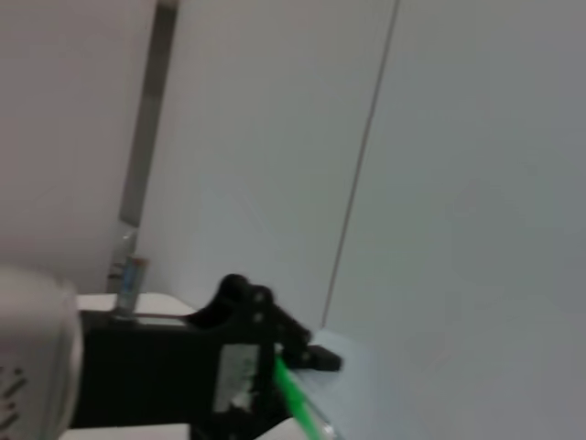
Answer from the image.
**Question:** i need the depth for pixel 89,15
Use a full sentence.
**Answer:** The z-distance from the camera to pixel 89,15 is 78 centimetres.

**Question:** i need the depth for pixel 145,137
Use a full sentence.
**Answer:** The z-distance from the camera to pixel 145,137 is 92 centimetres.

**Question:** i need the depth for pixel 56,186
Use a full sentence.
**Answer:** The z-distance from the camera to pixel 56,186 is 80 centimetres.

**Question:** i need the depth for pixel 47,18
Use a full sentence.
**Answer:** The z-distance from the camera to pixel 47,18 is 74 centimetres.

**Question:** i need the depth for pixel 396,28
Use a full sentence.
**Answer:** The z-distance from the camera to pixel 396,28 is 57 centimetres.

